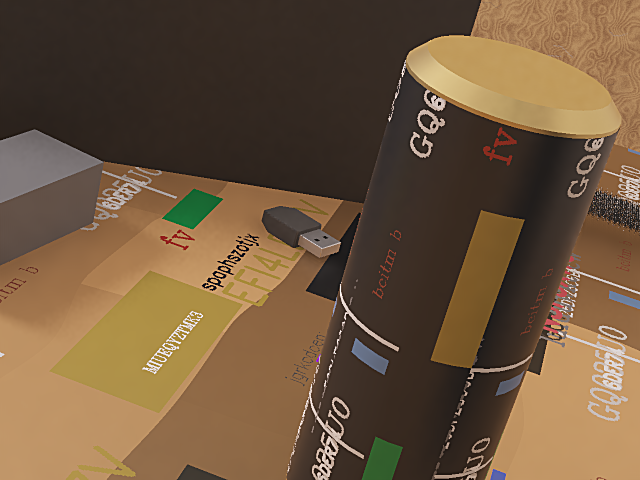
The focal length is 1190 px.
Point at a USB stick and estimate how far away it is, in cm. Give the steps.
Pixel: (299, 231)
Edge pixels: (264, 210), (334, 252)
Size in the image = √((334 − 264)² + (252 − 210)²) = 82 px
True size ≈ 3.4 cm
Depth = focal length × true size ÷ size in the image = 1190 × 3.4 ÷ 82 = 49.3 cm
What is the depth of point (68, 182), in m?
0.42
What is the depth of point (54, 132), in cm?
49.1
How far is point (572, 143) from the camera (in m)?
0.27
